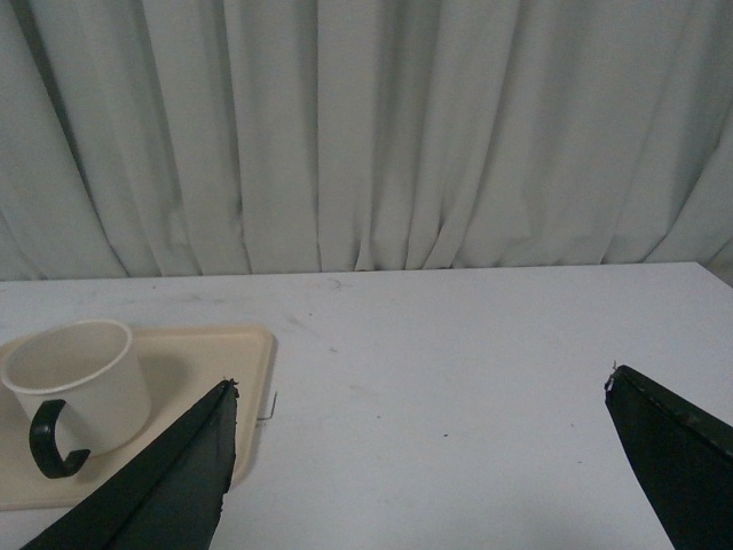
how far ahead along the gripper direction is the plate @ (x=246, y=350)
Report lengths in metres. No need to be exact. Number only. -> 0.33
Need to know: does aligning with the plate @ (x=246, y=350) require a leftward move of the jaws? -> yes
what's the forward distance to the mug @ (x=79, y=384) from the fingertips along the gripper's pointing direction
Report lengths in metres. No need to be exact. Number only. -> 0.18
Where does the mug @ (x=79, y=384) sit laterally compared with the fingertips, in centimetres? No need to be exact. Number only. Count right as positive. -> -23
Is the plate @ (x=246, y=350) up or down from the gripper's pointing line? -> down
